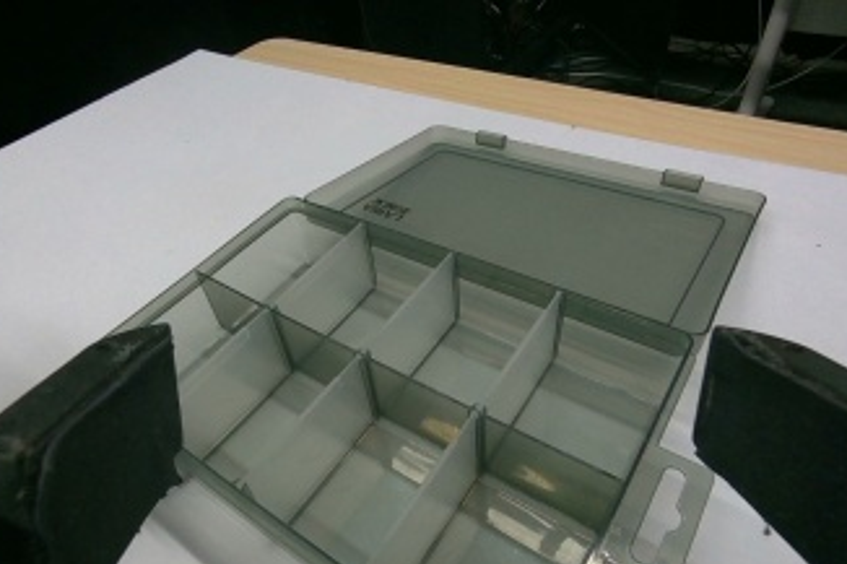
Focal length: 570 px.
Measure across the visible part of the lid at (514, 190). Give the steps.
Actual span ≈ 21.2 cm
Edge pixels: (393, 149), (735, 266)
Span in pixels = sqrt((735 - 393)^2 + (266 - 149)^2) = 361 px
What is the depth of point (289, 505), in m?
0.20
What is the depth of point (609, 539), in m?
0.15
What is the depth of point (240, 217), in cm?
35.2
